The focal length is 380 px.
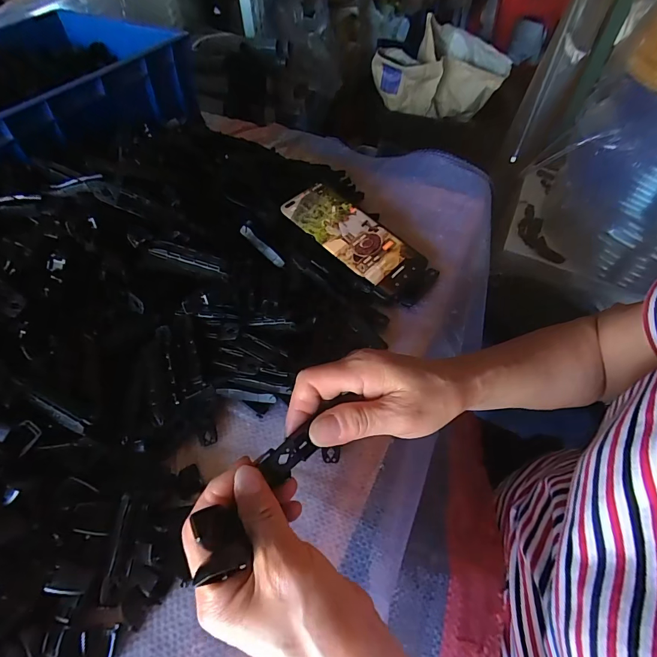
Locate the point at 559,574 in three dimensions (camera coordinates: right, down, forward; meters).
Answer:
(0.129, 0.138, 0.215)

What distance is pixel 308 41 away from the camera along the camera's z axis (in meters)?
1.073

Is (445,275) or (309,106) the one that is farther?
(309,106)

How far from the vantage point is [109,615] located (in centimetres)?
24.5

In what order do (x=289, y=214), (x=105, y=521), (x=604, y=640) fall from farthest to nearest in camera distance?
(x=289, y=214)
(x=105, y=521)
(x=604, y=640)

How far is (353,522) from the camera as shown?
0.900ft

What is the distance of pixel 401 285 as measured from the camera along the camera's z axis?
15.66 inches

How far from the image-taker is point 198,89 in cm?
73.1

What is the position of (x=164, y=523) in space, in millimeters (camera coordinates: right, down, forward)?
(-110, 130, 257)

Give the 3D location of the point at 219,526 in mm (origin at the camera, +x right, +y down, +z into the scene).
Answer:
(-55, 100, 193)

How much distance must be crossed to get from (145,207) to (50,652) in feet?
0.982

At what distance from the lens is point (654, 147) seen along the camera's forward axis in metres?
0.605

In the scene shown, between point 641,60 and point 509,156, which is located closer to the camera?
point 641,60

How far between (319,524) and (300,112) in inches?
46.74

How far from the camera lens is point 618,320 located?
31.3cm

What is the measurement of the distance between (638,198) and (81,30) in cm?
94.9

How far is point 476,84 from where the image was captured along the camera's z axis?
1.031 m

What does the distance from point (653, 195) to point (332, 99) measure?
0.947 metres

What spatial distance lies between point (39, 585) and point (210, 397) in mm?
150

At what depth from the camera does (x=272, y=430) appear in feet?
1.052

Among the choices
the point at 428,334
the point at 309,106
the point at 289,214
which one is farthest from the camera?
the point at 309,106

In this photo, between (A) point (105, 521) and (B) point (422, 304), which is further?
(B) point (422, 304)

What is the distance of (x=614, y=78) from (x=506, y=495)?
0.768 meters
